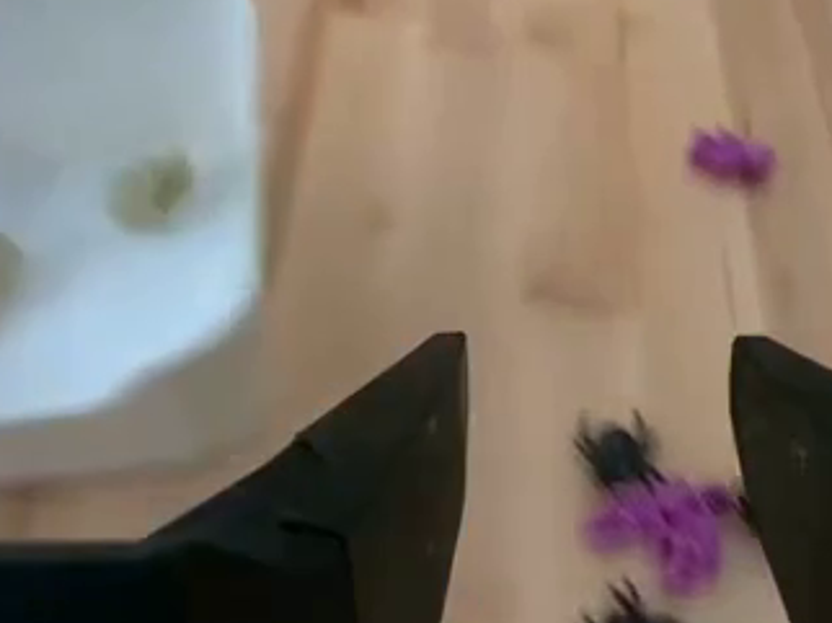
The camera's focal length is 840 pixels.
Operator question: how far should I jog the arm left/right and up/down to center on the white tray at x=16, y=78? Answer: 18.1 centimetres left, 0.7 centimetres up
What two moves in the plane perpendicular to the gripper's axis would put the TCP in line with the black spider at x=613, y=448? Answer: 1.7 centimetres right, 10.4 centimetres down
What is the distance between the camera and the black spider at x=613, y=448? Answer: 26.9 centimetres
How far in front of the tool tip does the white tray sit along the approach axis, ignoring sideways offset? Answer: 17.9 centimetres
